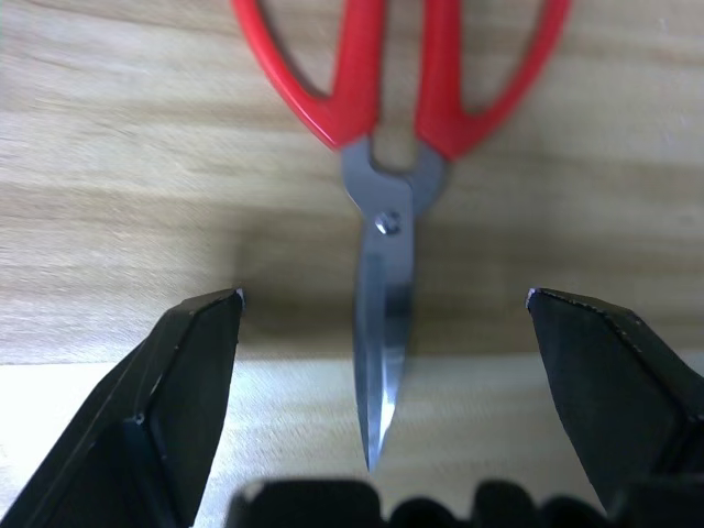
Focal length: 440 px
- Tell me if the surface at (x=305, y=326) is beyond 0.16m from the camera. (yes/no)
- no
